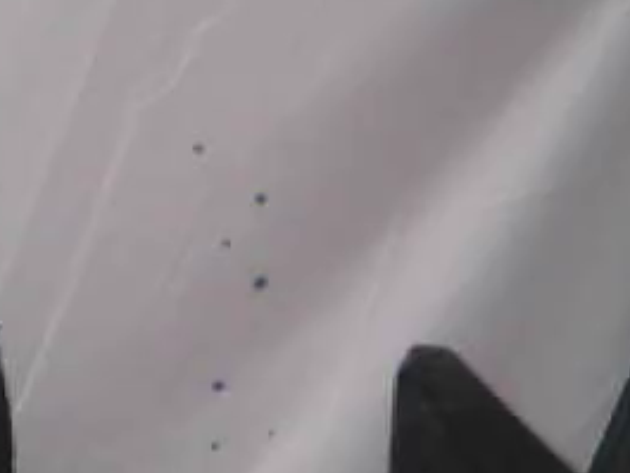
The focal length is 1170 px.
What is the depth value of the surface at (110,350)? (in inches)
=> 31.4 in, roughly.
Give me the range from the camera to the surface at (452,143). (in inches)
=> Close to 33.1 in.
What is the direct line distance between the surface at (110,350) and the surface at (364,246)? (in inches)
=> Approximately 7.6 in.
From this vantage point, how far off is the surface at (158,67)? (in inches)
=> Roughly 30.1 in.
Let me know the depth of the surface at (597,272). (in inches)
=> The depth is 34.0 in.
